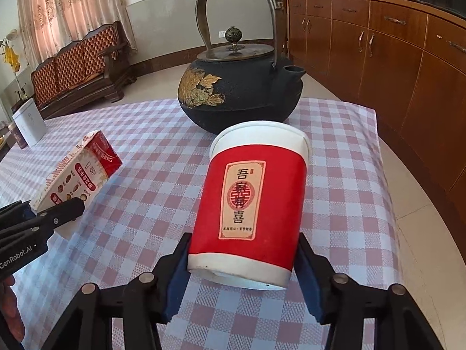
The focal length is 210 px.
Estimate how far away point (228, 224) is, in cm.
9.0
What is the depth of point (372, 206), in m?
0.157
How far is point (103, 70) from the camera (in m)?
1.510
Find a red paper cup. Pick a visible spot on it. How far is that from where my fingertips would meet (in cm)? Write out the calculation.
Where the fingertips would meet: at (244, 240), depth ≈ 12.9 cm
Red paper cup: at (244, 240), depth ≈ 8.5 cm
Forward = object depth − fingertip depth = 8.5 − 12.9 = -4.4 cm
Right of the fingertips ≈ 0.0 cm
Down from the fingertips ≈ -1.2 cm
Straight-line distance = √(forward² + right² + down²) = √((-4.4)² + 0.0² + (-1.2)²) = 4.6 cm
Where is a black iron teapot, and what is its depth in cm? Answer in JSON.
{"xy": [235, 83], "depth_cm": 17.3}
